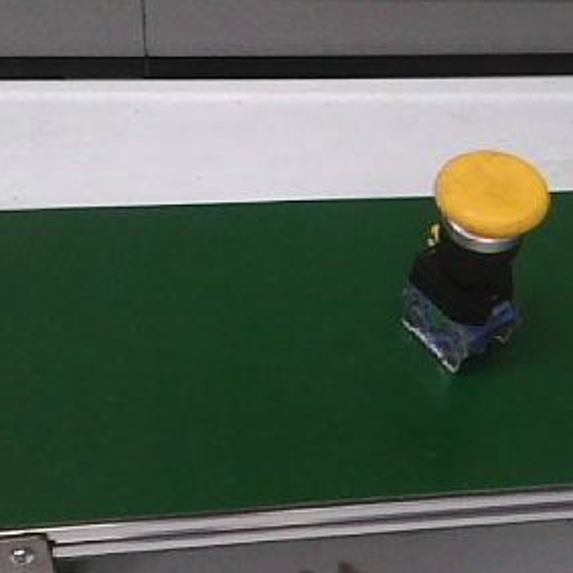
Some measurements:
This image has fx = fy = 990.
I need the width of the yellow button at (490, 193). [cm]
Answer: 3.6 cm
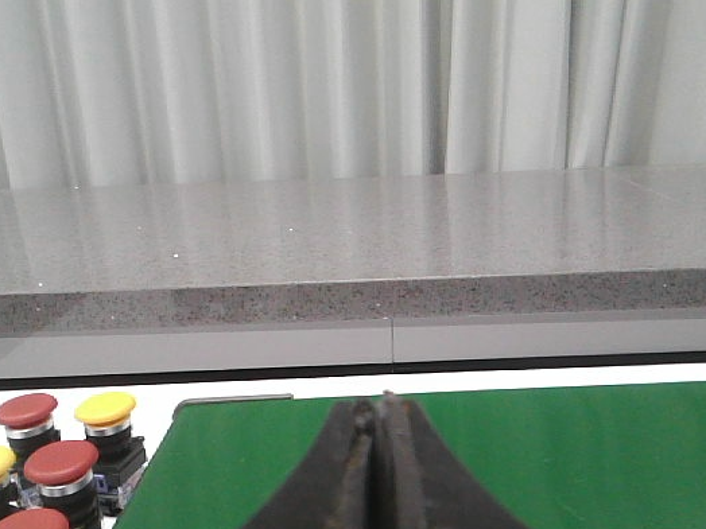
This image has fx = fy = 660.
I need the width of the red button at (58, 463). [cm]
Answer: 3.6 cm
